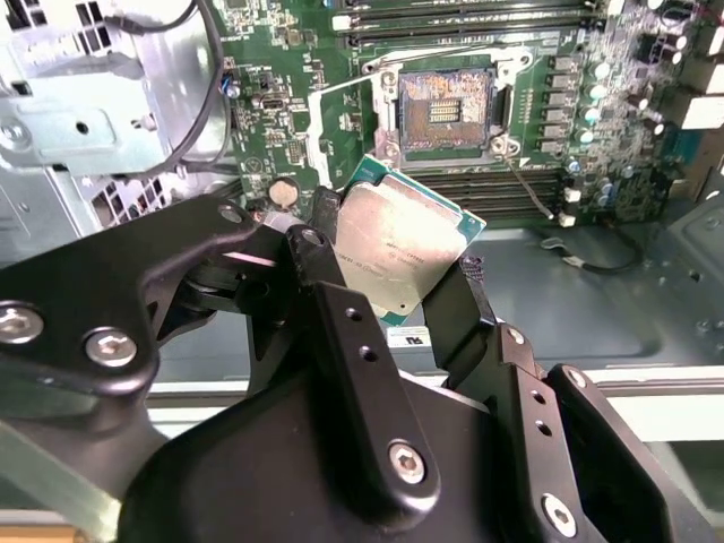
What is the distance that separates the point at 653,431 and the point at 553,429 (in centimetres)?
18.8

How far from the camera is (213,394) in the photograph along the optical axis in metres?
0.23

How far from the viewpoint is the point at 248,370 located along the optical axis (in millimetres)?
232

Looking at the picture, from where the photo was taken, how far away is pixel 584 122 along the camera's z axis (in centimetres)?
29.0

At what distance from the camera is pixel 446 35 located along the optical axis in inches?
10.30

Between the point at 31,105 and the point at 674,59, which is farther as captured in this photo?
the point at 674,59

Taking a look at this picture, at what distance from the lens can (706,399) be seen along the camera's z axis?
8.59 inches

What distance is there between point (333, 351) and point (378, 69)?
0.781 ft

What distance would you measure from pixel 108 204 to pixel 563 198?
0.29 m

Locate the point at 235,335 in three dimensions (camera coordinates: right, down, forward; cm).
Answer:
(-7.3, 3.9, 26.1)

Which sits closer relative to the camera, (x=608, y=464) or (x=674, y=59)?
(x=608, y=464)

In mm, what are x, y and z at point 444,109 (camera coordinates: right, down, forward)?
(53, -102, 286)

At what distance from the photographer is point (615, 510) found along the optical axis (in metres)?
0.09

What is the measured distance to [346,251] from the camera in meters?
0.15

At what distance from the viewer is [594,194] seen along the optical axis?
32.0 centimetres

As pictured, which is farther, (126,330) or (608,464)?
(608,464)

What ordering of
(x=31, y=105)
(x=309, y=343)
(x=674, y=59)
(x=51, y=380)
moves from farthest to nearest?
(x=674, y=59)
(x=31, y=105)
(x=309, y=343)
(x=51, y=380)

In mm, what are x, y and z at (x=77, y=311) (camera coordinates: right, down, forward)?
(-41, 6, 65)

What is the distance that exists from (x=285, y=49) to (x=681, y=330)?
279mm

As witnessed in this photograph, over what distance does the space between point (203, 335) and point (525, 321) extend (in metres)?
0.19

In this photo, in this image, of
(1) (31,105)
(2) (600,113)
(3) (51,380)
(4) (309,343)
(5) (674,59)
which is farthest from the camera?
(2) (600,113)

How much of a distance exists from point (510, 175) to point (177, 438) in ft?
0.97

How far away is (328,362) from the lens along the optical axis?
7.7cm
